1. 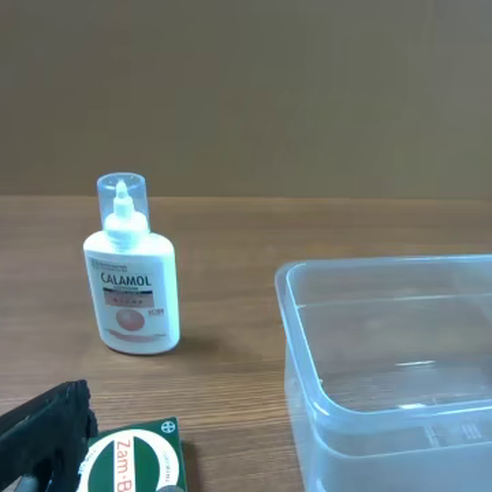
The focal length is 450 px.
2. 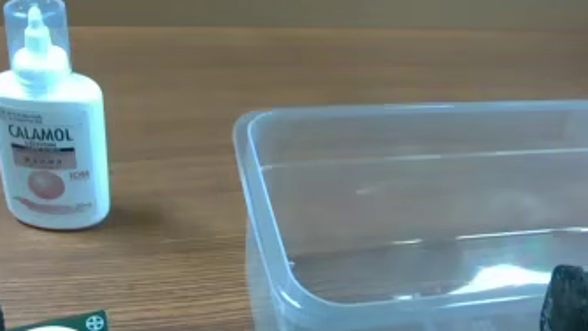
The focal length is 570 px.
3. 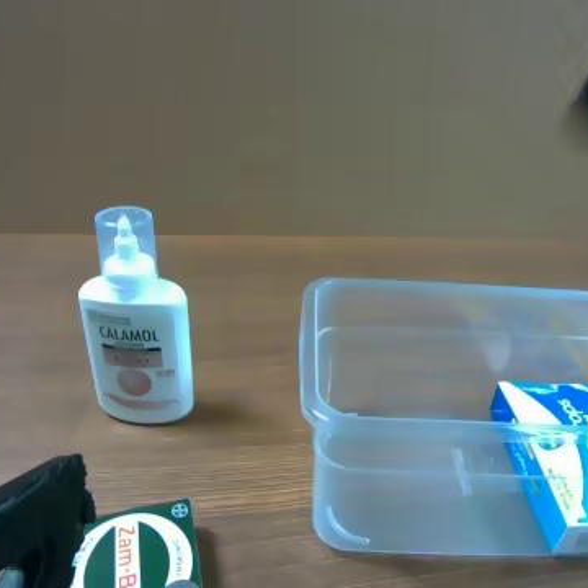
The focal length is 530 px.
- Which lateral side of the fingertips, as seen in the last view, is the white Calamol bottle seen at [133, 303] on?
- left
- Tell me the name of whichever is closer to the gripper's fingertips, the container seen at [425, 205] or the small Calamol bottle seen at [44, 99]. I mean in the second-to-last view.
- the small Calamol bottle
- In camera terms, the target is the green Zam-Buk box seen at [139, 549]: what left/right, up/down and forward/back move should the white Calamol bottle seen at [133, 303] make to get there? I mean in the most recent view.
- right by 25 millimetres, down by 110 millimetres, back by 57 millimetres
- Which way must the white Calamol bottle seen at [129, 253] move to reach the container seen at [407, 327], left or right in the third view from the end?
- right
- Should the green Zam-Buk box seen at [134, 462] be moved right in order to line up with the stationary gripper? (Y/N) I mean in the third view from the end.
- Y
